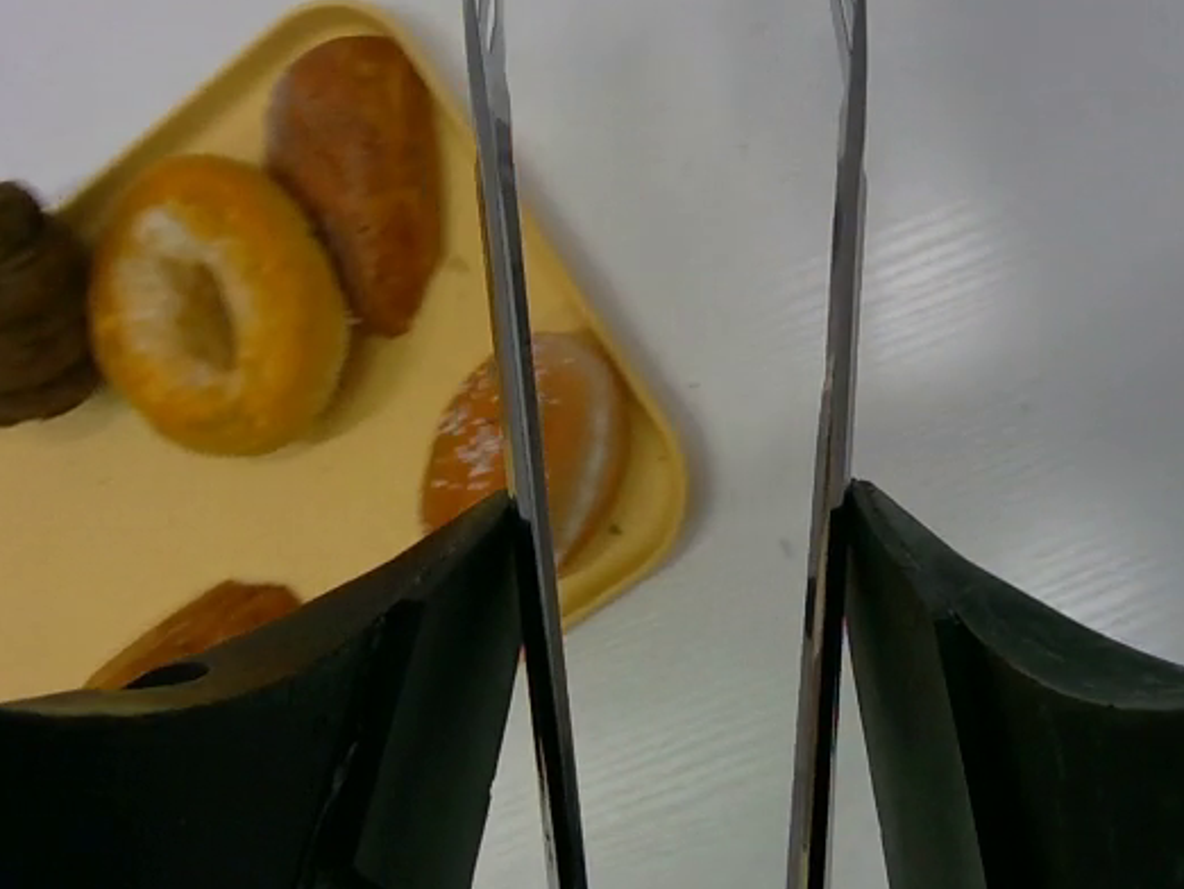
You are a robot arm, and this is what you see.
I need the length of the bread near <352, 121>. In millimeters, please.

93 mm

90 mm of clearance, enough for the bread near <352, 121>? Reply YES or NO.

YES

what is distance between the sugared bun near <579, 386> and the yellow tray near <114, 522>
In millimeters, please.

192 mm

Let me know the depth of the yellow tray. In millimeters, please.

320 mm

